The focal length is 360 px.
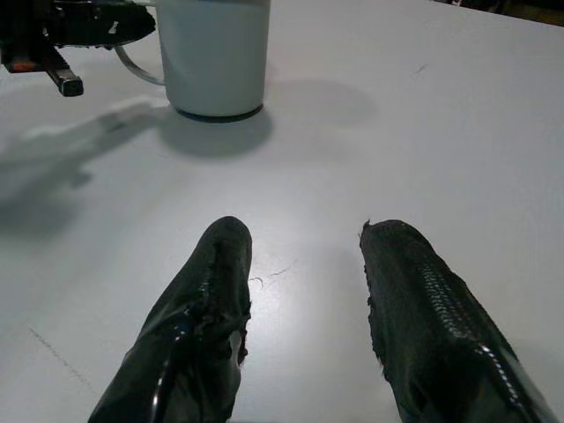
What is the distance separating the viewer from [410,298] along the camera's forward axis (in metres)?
0.07

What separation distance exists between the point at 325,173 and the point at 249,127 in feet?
0.25

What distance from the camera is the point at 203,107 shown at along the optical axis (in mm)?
258

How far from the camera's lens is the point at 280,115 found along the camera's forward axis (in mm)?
288

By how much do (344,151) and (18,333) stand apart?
21.0 centimetres

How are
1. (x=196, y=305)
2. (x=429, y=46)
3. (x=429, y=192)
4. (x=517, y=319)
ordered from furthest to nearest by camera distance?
(x=429, y=46) → (x=429, y=192) → (x=517, y=319) → (x=196, y=305)

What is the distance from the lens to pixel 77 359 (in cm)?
14.4

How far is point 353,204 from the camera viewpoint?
0.21m

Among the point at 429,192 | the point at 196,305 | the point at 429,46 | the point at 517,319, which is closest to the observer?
the point at 196,305

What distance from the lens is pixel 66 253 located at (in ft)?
0.60

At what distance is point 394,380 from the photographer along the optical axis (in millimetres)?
72

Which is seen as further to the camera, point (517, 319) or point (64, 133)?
point (64, 133)

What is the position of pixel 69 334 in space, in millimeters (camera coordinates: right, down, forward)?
(-91, 54, 151)

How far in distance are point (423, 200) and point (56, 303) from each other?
0.668ft

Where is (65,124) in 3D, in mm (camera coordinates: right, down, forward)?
(-162, -62, 266)

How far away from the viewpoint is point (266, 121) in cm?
28.1

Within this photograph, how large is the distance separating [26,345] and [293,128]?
8.20 inches

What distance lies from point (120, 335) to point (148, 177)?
107 mm

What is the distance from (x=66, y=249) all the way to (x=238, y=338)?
0.15 metres

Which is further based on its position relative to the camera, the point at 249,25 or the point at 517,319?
the point at 249,25

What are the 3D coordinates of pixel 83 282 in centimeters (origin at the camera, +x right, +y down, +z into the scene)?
(-9.5, 3.6, 17.0)

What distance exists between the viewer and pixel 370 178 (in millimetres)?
234

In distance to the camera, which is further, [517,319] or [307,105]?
[307,105]
